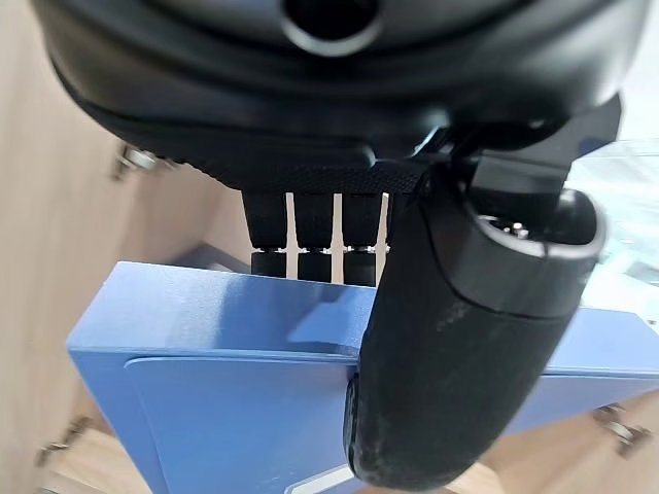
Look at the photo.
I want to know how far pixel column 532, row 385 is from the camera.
82 mm
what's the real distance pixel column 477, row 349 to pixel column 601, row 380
124 mm
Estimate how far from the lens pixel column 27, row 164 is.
277 mm
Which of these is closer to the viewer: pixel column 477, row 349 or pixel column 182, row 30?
pixel column 182, row 30
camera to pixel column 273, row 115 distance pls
57 mm
